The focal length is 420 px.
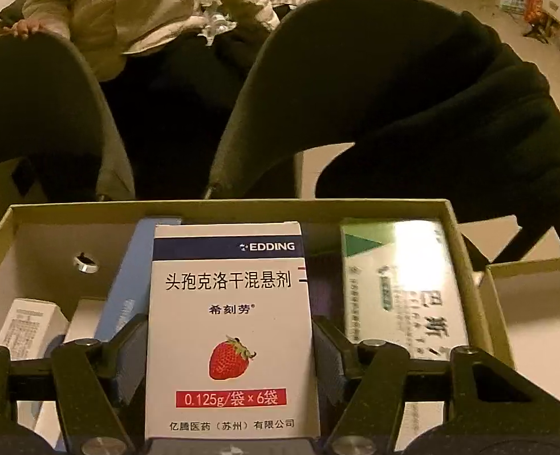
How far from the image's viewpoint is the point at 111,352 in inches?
3.61

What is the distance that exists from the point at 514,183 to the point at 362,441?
1.815 feet

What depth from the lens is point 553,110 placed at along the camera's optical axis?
0.499 metres

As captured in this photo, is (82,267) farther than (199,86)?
No

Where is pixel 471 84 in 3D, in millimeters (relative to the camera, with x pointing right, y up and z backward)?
(274, 197, -536)

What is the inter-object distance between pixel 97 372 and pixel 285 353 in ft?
0.191

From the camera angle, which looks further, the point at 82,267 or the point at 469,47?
the point at 469,47

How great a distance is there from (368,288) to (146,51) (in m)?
0.798

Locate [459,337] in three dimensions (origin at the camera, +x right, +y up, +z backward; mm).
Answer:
(73, -44, -158)

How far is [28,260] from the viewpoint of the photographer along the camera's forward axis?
224 mm

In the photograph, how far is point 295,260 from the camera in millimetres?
140

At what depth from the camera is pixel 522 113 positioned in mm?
495

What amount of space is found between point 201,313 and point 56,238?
142 mm

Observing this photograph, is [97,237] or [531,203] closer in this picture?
[97,237]

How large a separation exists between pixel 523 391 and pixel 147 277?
0.505ft

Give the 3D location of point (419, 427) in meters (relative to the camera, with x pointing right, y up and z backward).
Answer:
(0.049, -0.067, -0.128)

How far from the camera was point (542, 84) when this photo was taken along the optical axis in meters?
0.503

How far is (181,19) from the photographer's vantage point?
843 mm

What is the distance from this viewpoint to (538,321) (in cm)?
26.3

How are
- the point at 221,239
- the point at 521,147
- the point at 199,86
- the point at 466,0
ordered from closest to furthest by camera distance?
1. the point at 221,239
2. the point at 521,147
3. the point at 199,86
4. the point at 466,0

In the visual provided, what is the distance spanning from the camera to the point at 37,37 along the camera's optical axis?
0.542 metres

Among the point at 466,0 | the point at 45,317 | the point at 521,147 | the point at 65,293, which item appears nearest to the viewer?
the point at 45,317

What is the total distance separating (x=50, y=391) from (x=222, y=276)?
0.224ft
